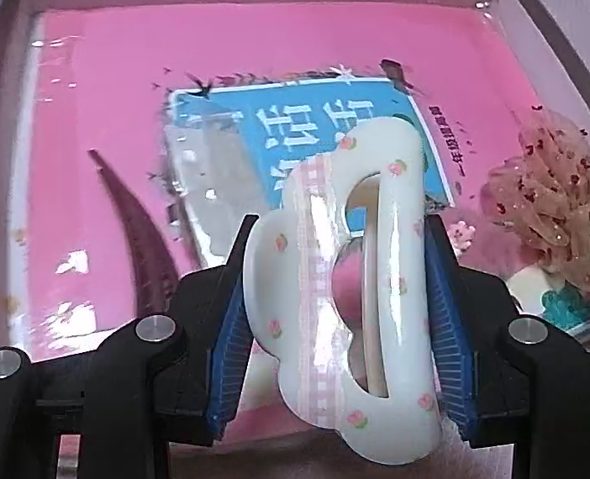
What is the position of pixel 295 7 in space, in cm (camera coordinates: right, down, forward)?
(-0.1, -13.0, 27.2)

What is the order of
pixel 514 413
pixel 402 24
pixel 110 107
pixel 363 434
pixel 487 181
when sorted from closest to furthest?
pixel 514 413 → pixel 363 434 → pixel 110 107 → pixel 487 181 → pixel 402 24

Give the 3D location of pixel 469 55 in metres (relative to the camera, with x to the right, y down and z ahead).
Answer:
(0.105, -0.108, 0.285)

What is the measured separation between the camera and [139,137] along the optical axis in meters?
0.220

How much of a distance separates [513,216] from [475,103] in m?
0.084

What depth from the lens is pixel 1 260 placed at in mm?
181

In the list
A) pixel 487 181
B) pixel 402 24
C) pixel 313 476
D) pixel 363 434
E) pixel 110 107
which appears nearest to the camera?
pixel 363 434

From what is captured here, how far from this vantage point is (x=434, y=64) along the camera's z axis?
275 mm

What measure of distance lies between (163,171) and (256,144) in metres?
0.044

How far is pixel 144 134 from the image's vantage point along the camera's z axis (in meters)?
0.222

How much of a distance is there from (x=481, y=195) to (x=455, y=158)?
0.075ft

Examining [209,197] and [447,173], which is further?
[447,173]

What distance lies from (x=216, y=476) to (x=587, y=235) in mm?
179

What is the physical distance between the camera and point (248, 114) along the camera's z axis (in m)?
0.234

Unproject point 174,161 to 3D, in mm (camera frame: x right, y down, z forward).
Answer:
(-47, -29, 196)

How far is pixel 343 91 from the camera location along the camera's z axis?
0.818 ft

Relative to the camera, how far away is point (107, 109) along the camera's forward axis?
8.77 inches

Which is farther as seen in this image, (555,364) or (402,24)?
(402,24)

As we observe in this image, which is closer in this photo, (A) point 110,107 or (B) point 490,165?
(A) point 110,107

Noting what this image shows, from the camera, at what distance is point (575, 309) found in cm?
22.2

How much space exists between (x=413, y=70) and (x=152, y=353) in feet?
0.785

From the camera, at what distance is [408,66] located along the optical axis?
270mm

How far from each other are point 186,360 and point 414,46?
0.829ft
